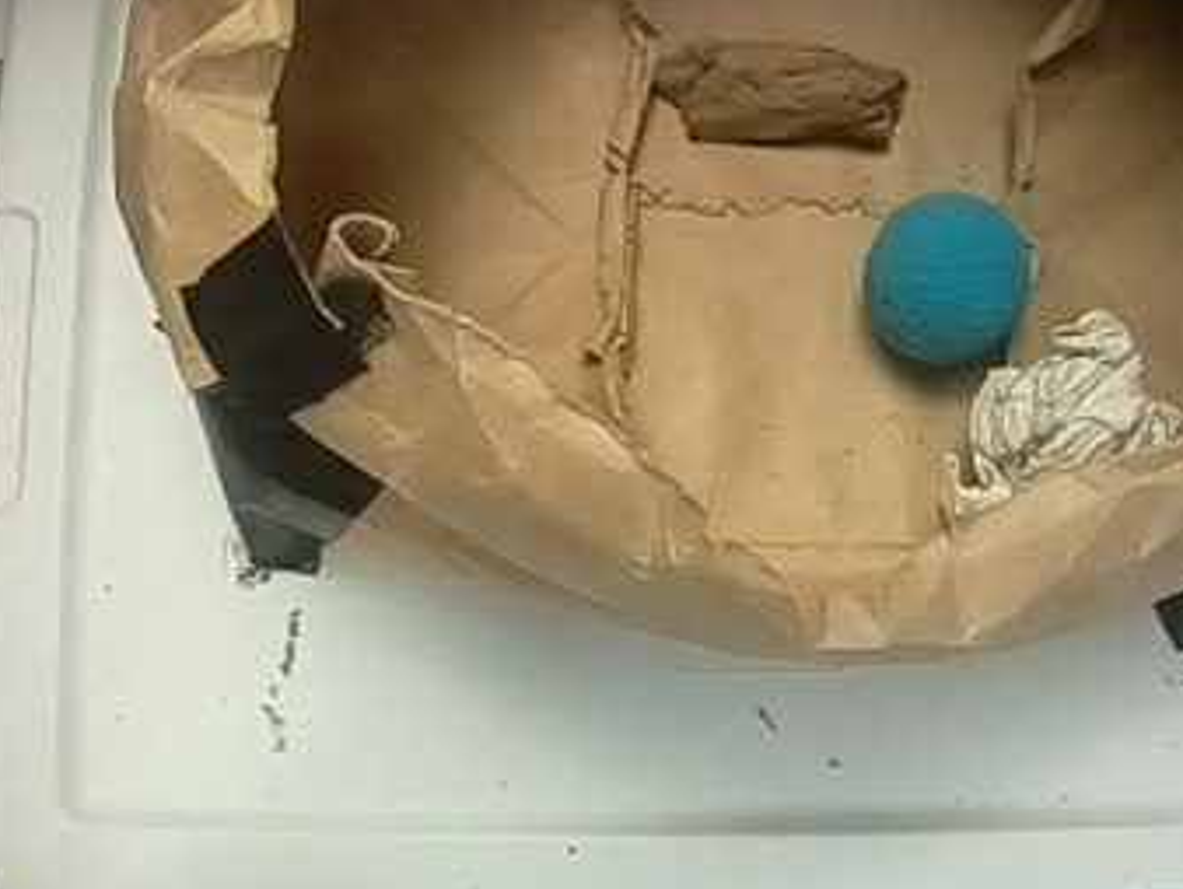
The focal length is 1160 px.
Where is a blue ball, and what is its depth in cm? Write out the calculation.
Location: (953, 278)
Opposite edges: (950, 194), (950, 365)
Apparent span = 365 - 194 = 171 px
Actual span ≈ 4.0 cm
Distance from the camera = focal length * actual span / apparent span = 1160 * 4.0 / 171 = 27.1 cm
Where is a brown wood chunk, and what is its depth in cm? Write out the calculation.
Location: (785, 89)
Opposite edges: (655, 89), (903, 99)
Apparent span = sqrt((903 - 655)^2 + (99 - 89)^2) = 248 px
Actual span ≈ 6.3 cm
Distance from the camera = focal length * actual span / apparent span = 1160 * 6.3 / 248 = 29.5 cm
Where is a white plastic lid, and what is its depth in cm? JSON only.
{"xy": [754, 761], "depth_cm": 28.0}
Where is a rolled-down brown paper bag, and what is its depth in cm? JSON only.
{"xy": [232, 61], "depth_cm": 18.8}
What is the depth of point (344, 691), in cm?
28.5
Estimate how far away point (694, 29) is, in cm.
29.7
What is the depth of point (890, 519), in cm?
28.3
